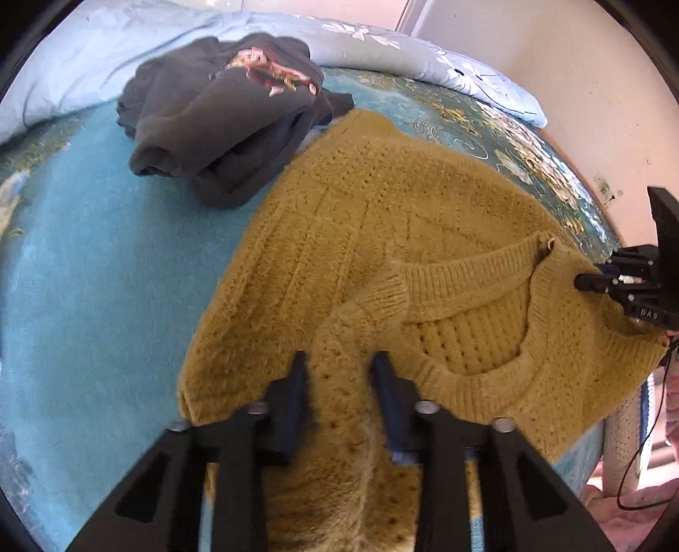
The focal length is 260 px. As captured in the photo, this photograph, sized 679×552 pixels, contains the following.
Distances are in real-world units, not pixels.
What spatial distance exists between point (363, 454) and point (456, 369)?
0.068 metres

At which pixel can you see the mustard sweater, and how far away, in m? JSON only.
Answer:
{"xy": [382, 212], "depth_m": 0.173}

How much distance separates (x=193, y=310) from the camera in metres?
0.133

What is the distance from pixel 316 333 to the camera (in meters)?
0.120

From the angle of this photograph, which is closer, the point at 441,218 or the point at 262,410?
the point at 262,410

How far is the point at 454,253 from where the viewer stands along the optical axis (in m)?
0.169

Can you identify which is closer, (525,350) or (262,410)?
(262,410)

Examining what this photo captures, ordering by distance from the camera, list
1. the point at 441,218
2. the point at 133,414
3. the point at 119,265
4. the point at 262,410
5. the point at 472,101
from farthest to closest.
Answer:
the point at 472,101
the point at 441,218
the point at 119,265
the point at 133,414
the point at 262,410

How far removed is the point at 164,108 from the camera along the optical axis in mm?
114

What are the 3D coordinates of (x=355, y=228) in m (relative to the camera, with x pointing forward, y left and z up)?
(0.161, -0.010, 0.039)

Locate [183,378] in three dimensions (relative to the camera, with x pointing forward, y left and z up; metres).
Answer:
(0.094, 0.068, -0.039)

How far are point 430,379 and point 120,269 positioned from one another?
0.201 m

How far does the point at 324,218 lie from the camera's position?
0.159 metres

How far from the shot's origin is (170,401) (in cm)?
10.7

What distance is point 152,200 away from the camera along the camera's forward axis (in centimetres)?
15.5

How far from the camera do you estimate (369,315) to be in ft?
0.413

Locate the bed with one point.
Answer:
(85,254)

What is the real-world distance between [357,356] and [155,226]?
0.529 ft

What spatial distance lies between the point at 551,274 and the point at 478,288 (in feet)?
0.340
